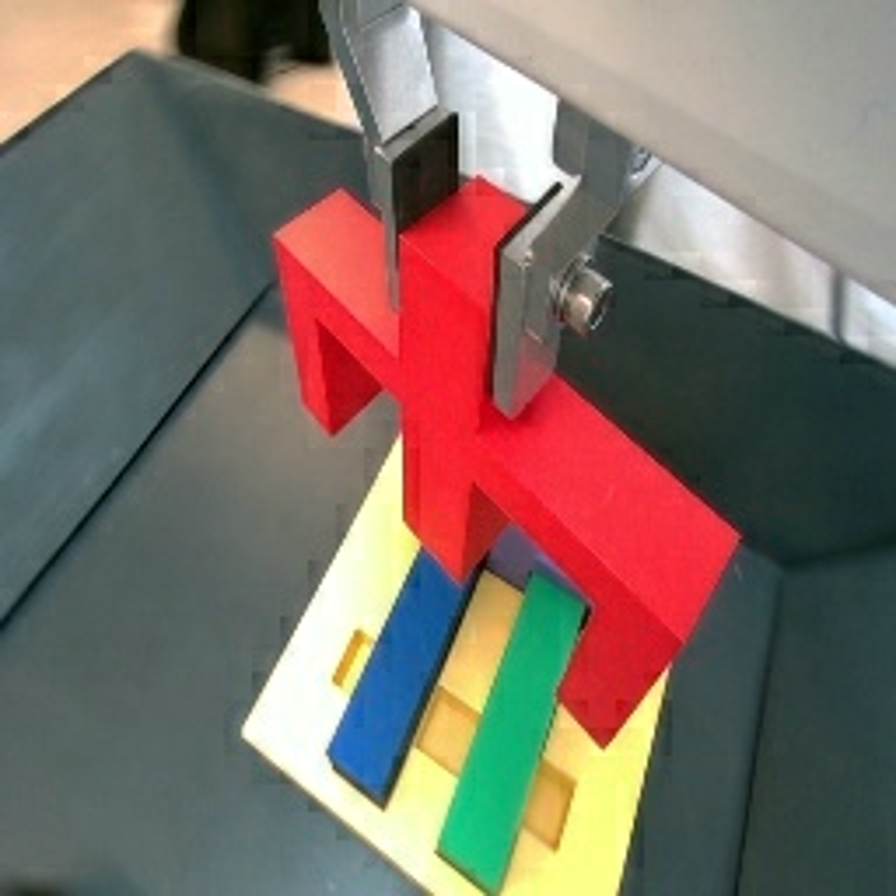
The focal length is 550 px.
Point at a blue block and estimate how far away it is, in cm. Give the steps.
Position in the image: (372, 743)
Opposite edges: (370, 664), (432, 689)
Span in the image = √((432 − 370)² + (689 − 664)²) = 67 px
Actual span ≈ 3.9 cm
Distance = focal length × actual span ÷ span in the image = 550 × 3.9 ÷ 67 = 32.0 cm
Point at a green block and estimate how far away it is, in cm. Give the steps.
Position in the image: (491, 799)
Opposite edges: (482, 722), (545, 743)
Span in the image = √((545 − 482)² + (743 − 722)²) = 66 px
Actual span ≈ 3.7 cm
Distance = focal length × actual span ÷ span in the image = 550 × 3.7 ÷ 66 = 30.8 cm
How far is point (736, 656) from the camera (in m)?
0.412
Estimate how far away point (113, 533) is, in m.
0.464
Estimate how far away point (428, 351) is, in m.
0.148
